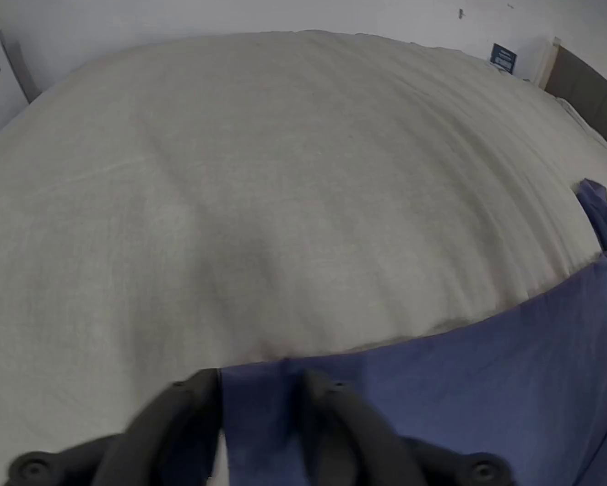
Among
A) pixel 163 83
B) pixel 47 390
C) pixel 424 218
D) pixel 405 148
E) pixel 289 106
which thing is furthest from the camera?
pixel 163 83

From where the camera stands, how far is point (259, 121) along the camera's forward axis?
24.2 cm

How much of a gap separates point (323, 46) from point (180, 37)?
0.502 metres

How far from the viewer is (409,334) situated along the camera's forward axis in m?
0.138

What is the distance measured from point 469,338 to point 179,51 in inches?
28.11

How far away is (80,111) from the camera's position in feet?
0.920

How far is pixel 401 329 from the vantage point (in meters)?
0.139

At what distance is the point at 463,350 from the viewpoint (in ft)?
0.445

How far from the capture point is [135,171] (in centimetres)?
19.3

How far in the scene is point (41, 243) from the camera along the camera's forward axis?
0.475ft

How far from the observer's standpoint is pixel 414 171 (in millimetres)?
217

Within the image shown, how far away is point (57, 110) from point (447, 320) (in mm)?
648

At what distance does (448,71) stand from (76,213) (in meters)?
0.737

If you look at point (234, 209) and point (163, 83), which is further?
point (163, 83)

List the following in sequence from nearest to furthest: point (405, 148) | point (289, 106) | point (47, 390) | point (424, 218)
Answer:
point (47, 390)
point (424, 218)
point (405, 148)
point (289, 106)

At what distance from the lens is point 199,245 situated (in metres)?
0.157

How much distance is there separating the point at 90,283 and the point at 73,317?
27mm

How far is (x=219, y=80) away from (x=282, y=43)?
27.2 centimetres

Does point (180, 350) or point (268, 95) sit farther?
point (268, 95)

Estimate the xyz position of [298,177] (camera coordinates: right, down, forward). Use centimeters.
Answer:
(-0.3, -5.0, 19.7)

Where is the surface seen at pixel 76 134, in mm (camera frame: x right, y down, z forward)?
(-294, -155, 236)

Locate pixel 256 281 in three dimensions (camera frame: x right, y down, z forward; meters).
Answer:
(-0.027, 0.022, 0.147)

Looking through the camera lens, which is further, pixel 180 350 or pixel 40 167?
pixel 40 167
